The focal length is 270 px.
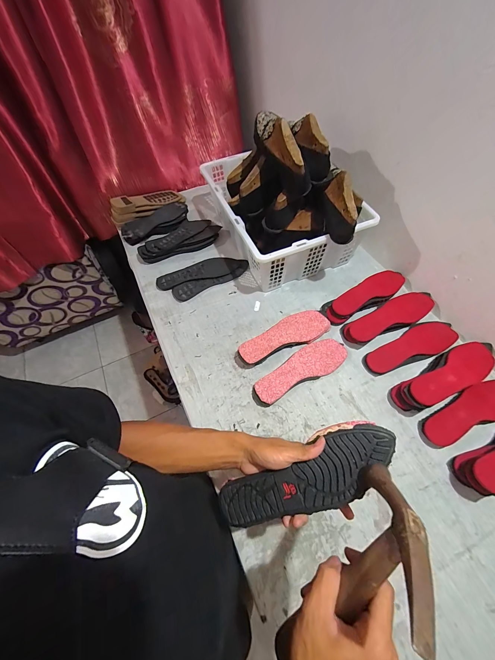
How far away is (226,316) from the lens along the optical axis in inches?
28.82

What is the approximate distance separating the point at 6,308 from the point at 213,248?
99.4cm

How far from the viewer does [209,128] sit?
3.296 ft

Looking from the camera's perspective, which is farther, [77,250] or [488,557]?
[77,250]

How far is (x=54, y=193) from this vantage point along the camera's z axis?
3.388 feet

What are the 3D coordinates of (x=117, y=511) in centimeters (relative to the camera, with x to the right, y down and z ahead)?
(-10.1, 14.2, 20.8)

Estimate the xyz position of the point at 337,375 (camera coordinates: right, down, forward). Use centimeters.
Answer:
(21.5, 10.9, 63.3)

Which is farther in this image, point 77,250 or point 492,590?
point 77,250

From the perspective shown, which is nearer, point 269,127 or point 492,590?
point 492,590

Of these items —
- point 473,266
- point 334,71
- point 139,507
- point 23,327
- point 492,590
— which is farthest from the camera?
point 23,327

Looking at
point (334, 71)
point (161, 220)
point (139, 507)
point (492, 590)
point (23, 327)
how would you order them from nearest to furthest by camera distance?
point (139, 507) → point (492, 590) → point (161, 220) → point (334, 71) → point (23, 327)

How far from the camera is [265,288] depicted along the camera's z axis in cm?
76.9

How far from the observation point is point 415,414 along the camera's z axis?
22.77 inches

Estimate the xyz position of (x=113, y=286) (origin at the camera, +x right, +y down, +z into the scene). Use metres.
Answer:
(-0.689, -0.225, 1.362)

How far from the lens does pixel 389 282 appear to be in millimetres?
725

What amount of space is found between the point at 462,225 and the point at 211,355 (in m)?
0.629

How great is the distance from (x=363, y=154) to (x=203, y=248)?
0.514 meters

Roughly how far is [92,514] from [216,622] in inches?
7.61

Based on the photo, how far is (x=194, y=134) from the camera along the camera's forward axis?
3.316 ft

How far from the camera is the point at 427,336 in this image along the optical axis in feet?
2.161

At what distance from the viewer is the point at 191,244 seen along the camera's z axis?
853 mm

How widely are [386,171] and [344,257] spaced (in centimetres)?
22.2

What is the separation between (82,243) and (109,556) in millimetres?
1288
